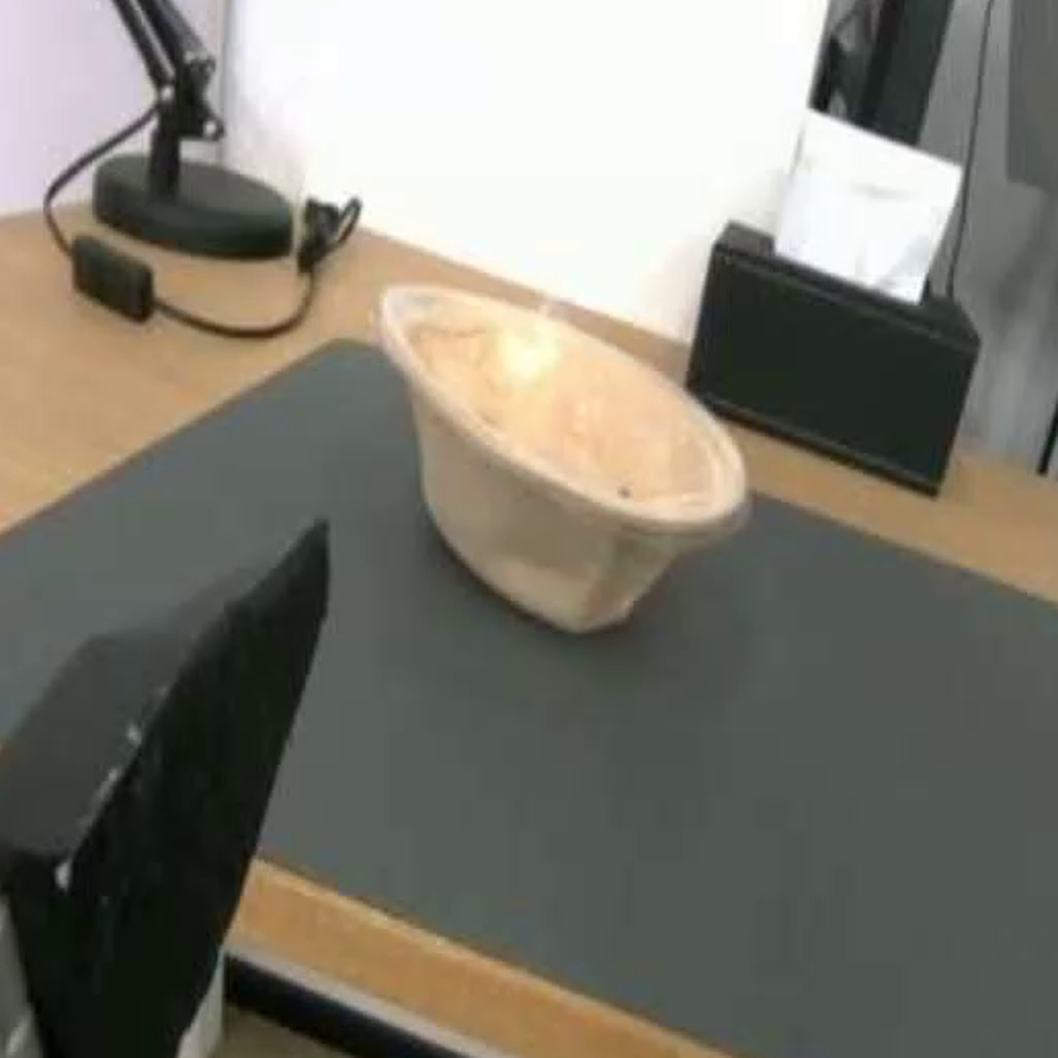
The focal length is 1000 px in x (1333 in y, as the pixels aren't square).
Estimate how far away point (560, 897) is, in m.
0.32
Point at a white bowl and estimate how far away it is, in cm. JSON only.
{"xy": [595, 525], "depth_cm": 38.1}
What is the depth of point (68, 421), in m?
0.47
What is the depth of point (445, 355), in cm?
50.3
